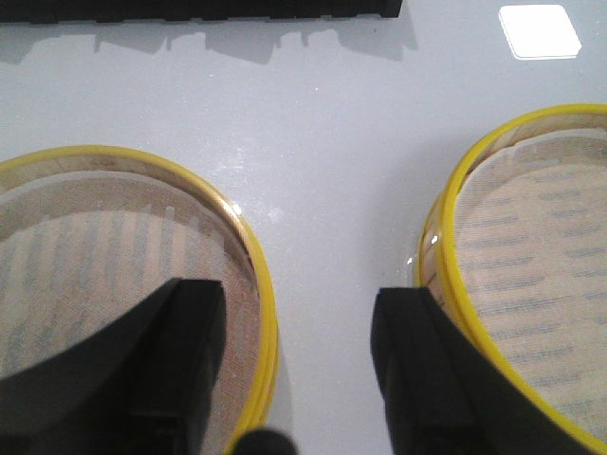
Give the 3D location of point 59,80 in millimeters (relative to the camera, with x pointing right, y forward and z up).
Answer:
(-204, 390, 105)

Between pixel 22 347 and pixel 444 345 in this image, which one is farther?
pixel 22 347

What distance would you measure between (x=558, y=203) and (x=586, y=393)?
12.1cm

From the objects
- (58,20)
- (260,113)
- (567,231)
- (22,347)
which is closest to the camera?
(22,347)

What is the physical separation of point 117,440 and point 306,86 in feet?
1.161

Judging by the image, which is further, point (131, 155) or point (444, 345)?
point (131, 155)

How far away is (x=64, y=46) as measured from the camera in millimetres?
408

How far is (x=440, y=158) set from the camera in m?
0.366

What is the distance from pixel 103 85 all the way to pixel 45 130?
59 millimetres

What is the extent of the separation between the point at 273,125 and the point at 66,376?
1.045 feet

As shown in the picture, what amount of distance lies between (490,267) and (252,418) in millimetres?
167

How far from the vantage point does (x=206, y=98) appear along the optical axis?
15.26 inches

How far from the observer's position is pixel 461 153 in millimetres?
369

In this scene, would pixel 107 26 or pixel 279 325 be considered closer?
pixel 279 325

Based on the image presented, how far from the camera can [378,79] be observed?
1.327ft

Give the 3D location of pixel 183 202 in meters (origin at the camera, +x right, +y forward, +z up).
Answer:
(-0.078, 0.299, 0.003)

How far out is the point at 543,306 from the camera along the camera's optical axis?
276mm

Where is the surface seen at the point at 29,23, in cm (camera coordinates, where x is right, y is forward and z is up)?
(-24.6, 42.0, 16.4)

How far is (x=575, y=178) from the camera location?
323 mm

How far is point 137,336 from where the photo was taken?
0.282 ft

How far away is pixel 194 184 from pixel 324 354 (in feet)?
0.435

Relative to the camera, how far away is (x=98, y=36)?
1.364ft

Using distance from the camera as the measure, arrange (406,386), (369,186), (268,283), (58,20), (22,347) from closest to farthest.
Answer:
(406,386)
(268,283)
(22,347)
(369,186)
(58,20)
